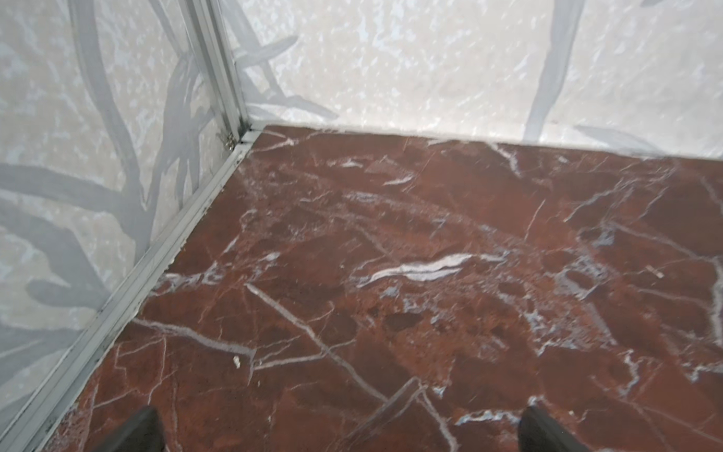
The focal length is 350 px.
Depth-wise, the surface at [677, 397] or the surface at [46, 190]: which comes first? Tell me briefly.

The surface at [677, 397], by the look of it.

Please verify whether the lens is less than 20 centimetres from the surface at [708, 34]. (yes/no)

No.

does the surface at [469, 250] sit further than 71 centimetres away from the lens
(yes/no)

No.

